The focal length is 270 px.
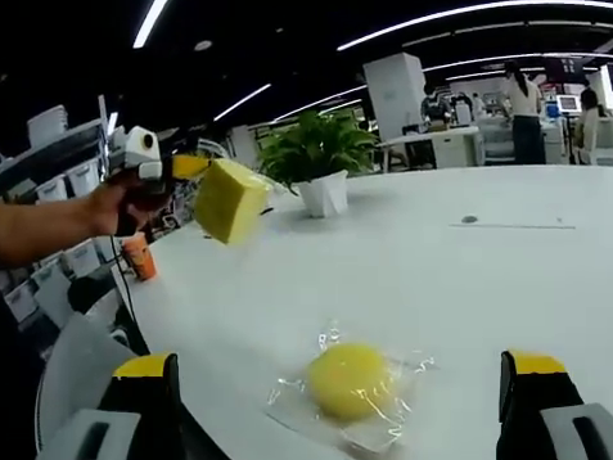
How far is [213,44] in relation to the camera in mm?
2923

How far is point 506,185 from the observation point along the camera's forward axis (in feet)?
2.112

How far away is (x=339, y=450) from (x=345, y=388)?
63 millimetres

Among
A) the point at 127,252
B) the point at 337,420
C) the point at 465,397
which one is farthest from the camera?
the point at 127,252

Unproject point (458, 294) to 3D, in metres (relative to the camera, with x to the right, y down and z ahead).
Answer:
(0.207, 0.090, 0.323)

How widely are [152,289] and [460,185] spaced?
1031 mm

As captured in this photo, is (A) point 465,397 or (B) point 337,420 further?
(B) point 337,420

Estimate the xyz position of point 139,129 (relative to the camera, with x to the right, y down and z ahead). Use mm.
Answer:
(-257, -151, 333)

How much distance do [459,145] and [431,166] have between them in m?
0.653

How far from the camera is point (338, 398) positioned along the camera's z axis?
0.210 m

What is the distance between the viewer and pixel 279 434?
21.5 cm

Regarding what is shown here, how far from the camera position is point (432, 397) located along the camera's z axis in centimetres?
20.0

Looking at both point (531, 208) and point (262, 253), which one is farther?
point (262, 253)

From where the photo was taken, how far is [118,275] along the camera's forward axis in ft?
3.453

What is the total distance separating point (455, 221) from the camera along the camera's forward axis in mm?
536

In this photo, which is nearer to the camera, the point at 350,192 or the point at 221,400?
the point at 221,400

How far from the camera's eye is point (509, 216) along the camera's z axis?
470 mm

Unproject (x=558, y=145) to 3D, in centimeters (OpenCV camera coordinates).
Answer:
(265.5, -95.8, 185.0)

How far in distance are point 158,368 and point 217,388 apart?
0.271 meters

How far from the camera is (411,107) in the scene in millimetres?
5035

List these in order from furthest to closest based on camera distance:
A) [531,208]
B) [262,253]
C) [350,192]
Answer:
[350,192] > [262,253] > [531,208]

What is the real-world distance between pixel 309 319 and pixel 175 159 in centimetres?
29.2

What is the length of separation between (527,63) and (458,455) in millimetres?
7619
